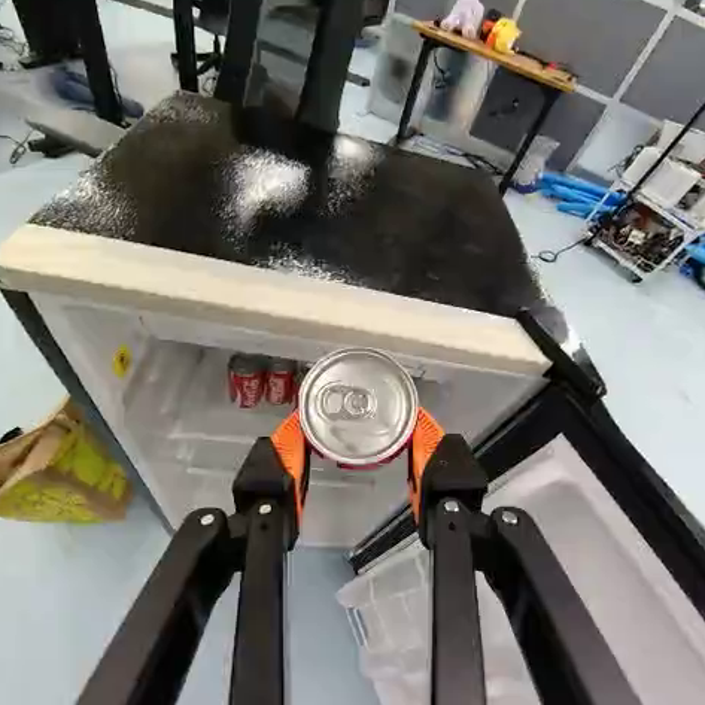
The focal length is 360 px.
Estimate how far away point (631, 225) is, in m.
2.182
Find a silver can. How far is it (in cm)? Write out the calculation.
Pixel: (356, 392)
Endpoints: (298, 407), (416, 407)
Size in the image = 416 − 298 = 118 px
True size ≈ 5.7 cm
Distance from the camera = focal length × true size / size in the image = 360 × 5.7 / 118 = 17.4 cm
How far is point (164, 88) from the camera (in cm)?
236.3
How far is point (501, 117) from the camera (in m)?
2.582
